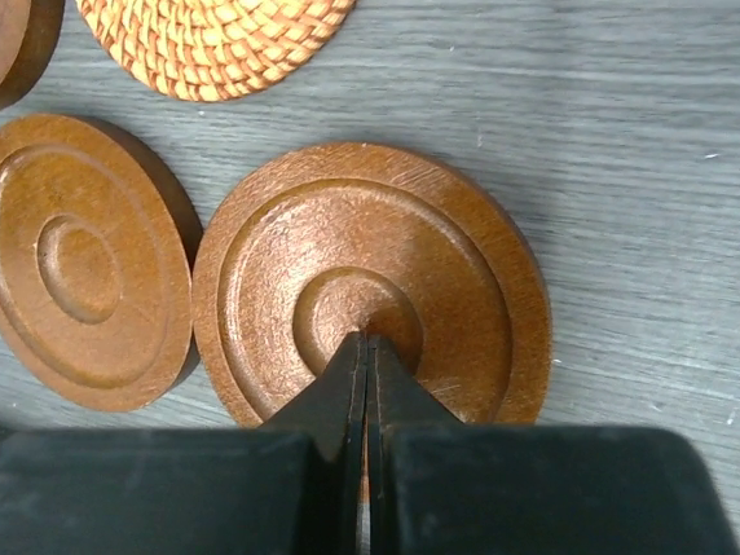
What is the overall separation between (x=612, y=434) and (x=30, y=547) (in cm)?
3.7

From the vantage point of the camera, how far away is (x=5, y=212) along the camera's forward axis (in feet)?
0.62

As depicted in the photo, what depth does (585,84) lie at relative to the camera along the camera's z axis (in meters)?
0.12

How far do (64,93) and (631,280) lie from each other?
0.19m

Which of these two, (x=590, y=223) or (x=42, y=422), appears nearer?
(x=590, y=223)

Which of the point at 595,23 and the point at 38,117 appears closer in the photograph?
the point at 595,23

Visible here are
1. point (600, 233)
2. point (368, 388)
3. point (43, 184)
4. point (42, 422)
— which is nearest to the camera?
point (368, 388)

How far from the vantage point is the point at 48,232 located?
0.19 m

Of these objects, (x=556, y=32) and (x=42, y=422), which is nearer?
(x=556, y=32)

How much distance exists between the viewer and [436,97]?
131mm

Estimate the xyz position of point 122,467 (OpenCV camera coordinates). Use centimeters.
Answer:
(-1.6, 1.2, 3.3)

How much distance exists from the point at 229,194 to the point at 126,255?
2.08 inches

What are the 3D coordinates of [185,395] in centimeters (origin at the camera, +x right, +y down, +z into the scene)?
(-7.0, 4.5, 19.2)

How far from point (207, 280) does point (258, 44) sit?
0.07 meters

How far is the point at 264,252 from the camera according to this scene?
0.491 ft

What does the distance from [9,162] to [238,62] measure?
100mm

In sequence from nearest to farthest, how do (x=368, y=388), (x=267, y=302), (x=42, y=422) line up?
(x=368, y=388) < (x=267, y=302) < (x=42, y=422)

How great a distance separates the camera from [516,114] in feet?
0.41

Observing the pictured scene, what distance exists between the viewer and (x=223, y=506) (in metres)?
0.03

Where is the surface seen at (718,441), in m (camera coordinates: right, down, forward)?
(0.089, 0.042, 0.128)

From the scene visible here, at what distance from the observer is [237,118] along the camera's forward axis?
0.504ft

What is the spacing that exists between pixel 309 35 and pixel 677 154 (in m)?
0.10

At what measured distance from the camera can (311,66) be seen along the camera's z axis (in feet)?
0.46
